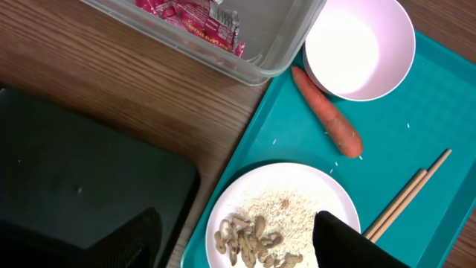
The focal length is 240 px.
the carrot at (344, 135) fingertip range: 22.3 cm
